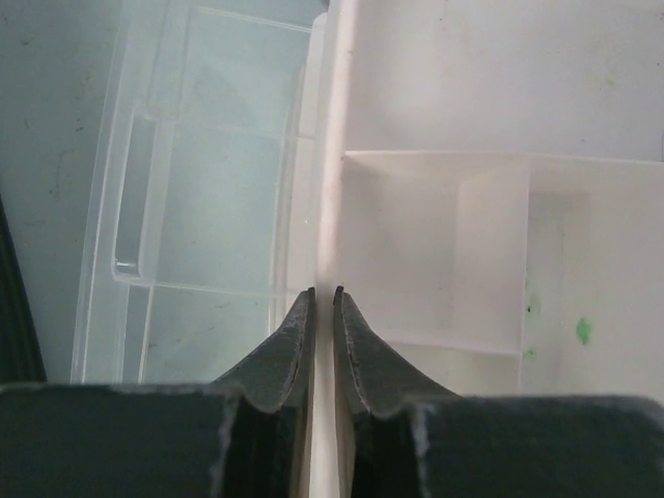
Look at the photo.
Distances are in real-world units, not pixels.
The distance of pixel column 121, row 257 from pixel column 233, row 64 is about 181mm.
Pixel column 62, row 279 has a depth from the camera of 336mm.
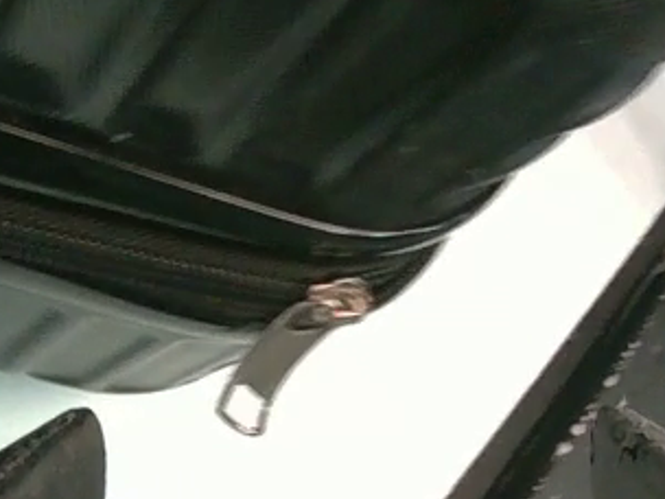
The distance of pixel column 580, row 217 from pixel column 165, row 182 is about 309mm.
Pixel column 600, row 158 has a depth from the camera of 451mm.
